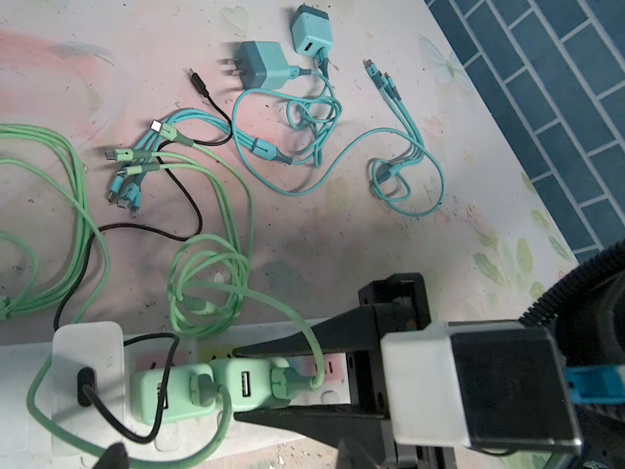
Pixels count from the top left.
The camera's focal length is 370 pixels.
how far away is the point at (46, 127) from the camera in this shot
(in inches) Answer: Roughly 10.0in from the viewpoint.
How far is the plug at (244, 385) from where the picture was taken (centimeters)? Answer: The depth is 18.9cm.
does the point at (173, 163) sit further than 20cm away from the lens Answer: Yes
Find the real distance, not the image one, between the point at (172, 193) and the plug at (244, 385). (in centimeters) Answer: Best guess: 17.4cm.
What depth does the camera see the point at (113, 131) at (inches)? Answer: The camera is 11.2in from the point at (113, 131).
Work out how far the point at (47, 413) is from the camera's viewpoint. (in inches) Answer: Roughly 6.2in from the viewpoint.
